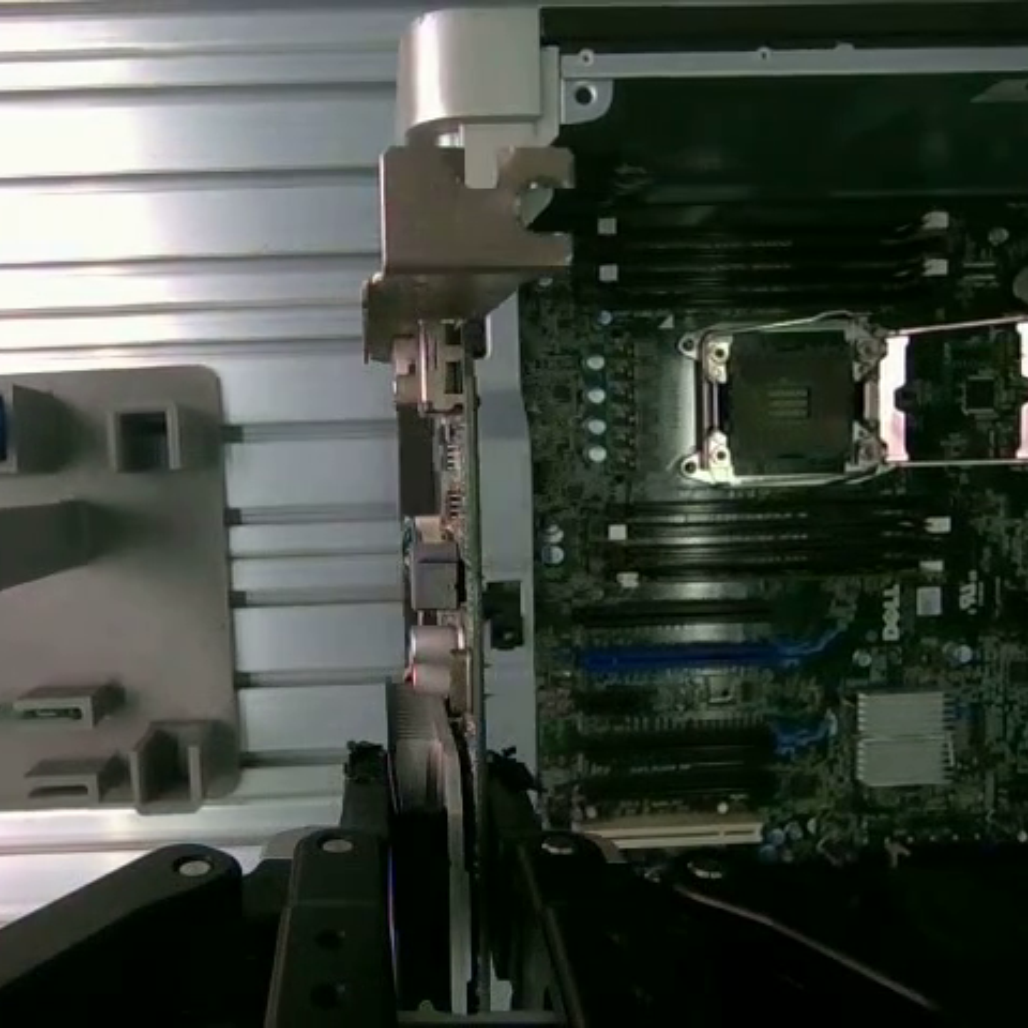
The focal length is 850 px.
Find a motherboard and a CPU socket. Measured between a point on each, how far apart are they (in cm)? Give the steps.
Motherboard: at (804, 429), depth ≈ 38.5 cm
CPU socket: at (789, 390), depth ≈ 38.4 cm
Offset across the image ≈ 1.9 cm
Depth offset = 38.5 - 38.4 = 0.1 cm
Total distance = √(offset across the image² + depth offset²) = √(1.9² + 0.1²) = 1.9 cm
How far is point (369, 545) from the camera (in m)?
0.405
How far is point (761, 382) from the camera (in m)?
0.383
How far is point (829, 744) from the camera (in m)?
0.395
